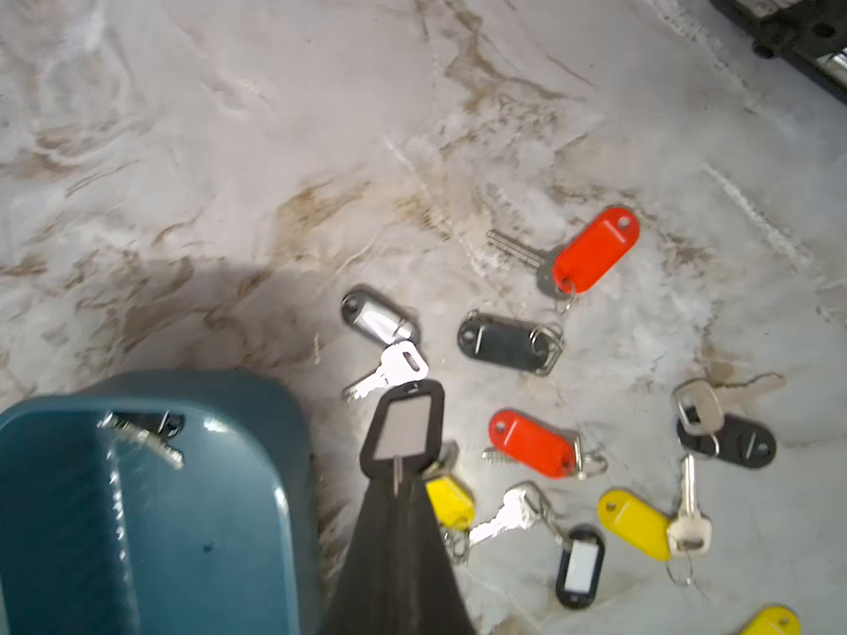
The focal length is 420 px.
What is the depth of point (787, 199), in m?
0.20
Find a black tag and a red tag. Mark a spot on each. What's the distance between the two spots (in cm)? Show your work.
Black tag: pixel (744, 445), depth ≈ 21.7 cm
Red tag: pixel (607, 238), depth ≈ 21.3 cm
Difference in the image plane ≈ 12.4 cm
Depth difference = 21.7 - 21.3 = 0.4 cm
Distance = √(difference in the image plane² + depth difference²) = √(12.4² + 0.4²) = 12.4 cm
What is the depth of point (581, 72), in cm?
20.7
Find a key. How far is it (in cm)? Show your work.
Position in the image: (690, 531)
Edges: (690, 454), (690, 555)
Size in the image = 555 - 454 = 101 px
Real size ≈ 5.5 cm
Distance = focal length · real size / size in the image = 420 · 5.5 / 101 = 22.9 cm
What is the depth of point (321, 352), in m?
0.24
